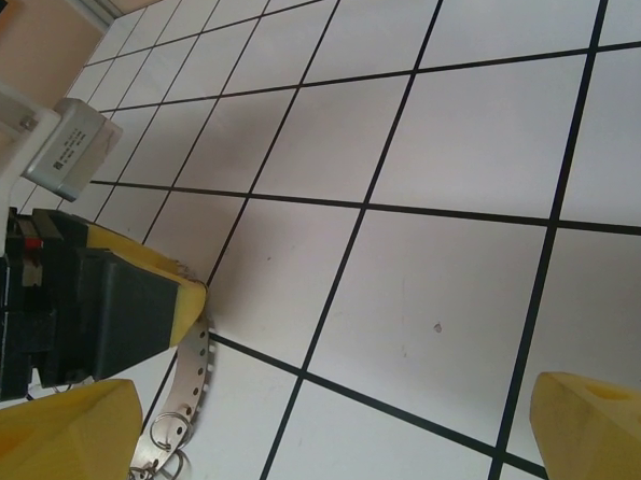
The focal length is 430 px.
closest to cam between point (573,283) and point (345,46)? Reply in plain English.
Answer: Between point (573,283) and point (345,46), the one that comes first in depth is point (573,283).
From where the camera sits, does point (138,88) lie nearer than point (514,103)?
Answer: no
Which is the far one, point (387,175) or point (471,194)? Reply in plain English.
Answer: Comparing how far point (387,175) and point (471,194) are from the camera, the farther is point (387,175).
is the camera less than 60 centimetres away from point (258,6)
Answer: yes
